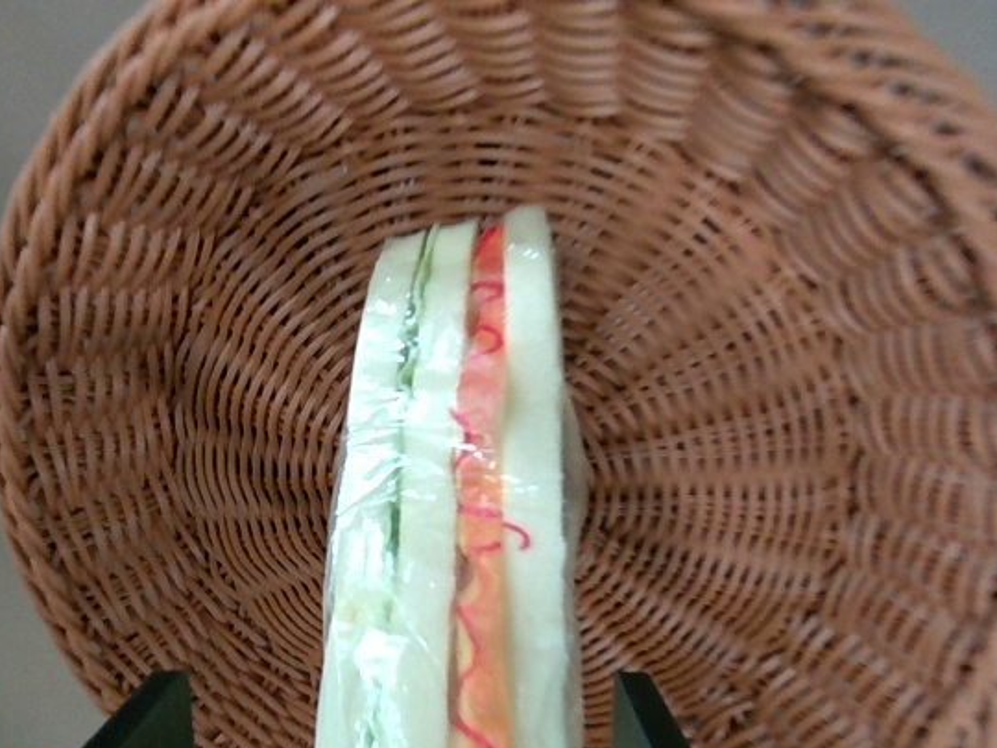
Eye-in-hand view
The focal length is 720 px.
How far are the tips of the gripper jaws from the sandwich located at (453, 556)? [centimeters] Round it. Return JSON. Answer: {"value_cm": 4}
